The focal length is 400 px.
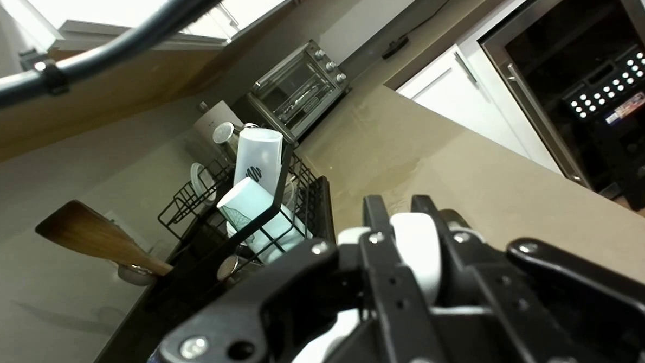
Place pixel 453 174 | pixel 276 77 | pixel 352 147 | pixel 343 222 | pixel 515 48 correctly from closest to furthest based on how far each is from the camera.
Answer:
pixel 453 174
pixel 343 222
pixel 352 147
pixel 515 48
pixel 276 77

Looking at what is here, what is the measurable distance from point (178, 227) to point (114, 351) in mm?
342

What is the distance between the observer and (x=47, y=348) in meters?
0.533

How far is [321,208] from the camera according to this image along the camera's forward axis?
2.346ft

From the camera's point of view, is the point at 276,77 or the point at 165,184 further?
the point at 276,77

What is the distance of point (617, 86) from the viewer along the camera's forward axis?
4.281ft

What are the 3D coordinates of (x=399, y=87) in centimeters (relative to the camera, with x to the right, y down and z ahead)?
(25.8, -31.3, 133.0)

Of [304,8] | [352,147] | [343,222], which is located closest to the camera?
[343,222]

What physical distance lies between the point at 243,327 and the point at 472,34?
1.393 m

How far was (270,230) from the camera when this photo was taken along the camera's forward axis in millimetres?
551

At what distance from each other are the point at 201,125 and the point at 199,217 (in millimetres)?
460

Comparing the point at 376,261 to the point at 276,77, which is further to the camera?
the point at 276,77

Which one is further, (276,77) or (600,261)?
(276,77)

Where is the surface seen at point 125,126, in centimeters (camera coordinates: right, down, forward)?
(-50.3, -14.1, 102.5)

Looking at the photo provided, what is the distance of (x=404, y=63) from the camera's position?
1362 mm

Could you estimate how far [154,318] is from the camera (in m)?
0.640

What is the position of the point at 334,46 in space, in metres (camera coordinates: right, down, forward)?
(0.053, -0.611, 1.808)

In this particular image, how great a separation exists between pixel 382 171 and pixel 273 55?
1.228 meters

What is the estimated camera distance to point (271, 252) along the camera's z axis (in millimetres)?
568

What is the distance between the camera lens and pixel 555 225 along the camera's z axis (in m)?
0.327

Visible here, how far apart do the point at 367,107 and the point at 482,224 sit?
2.775 ft

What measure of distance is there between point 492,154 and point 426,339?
45.5cm

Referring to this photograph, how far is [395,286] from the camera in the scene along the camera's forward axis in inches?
3.74
